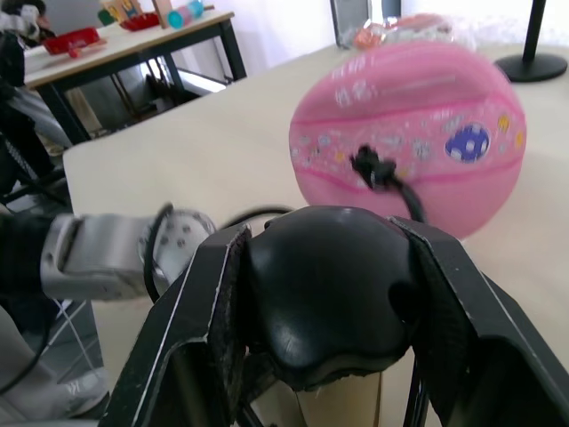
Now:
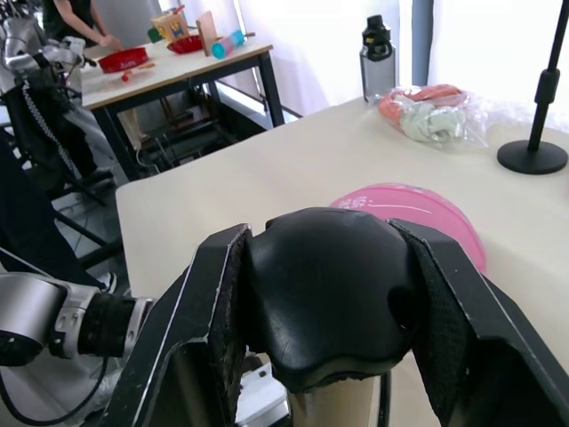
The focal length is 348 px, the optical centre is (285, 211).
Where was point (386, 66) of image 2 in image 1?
[358, 4]
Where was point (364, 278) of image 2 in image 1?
on the gripper
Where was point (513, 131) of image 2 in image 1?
[501, 50]
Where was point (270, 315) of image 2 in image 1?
on the gripper
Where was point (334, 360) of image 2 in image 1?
on the gripper
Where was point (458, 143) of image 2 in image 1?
hidden
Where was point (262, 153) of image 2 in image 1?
[230, 102]
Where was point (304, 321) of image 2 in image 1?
on the gripper
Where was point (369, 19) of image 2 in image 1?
out of view
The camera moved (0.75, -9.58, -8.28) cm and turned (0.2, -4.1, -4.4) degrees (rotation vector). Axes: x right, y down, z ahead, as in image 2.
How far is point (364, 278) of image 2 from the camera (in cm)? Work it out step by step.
Match in image 1: it moves with the camera, so can't triangulate
Depth by eye ≈ 7.0 cm
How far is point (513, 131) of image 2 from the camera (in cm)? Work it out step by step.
Match in image 1: (501, 50)
Lens distortion: small
Without the rotation = (501, 50) rotated by (-0.2, 4.1, 4.4) degrees = (549, 62)
Shift in y = 62 − 131 = -69 px
Pixels from centre = 62 − 211 = -149 px
Depth = (focal length × move down − pixels from centre × move ahead) / shift = (348 × (-9.58) − (-149) × (-8.28)) / (-69) = (-3333.84 − 1233.72) / (-69) = -4567.56 / (-69) = 66.2 cm
